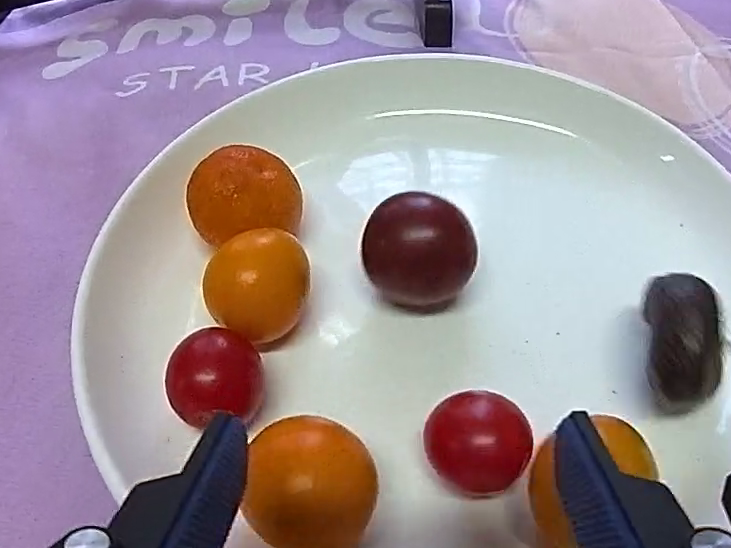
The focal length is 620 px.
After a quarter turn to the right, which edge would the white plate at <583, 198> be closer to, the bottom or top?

Bottom

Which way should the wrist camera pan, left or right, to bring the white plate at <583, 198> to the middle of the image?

Right

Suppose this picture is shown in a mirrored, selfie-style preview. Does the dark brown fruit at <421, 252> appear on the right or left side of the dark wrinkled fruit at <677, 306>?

Right

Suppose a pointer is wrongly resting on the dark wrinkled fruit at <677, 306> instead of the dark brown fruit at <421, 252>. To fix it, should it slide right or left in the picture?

Left

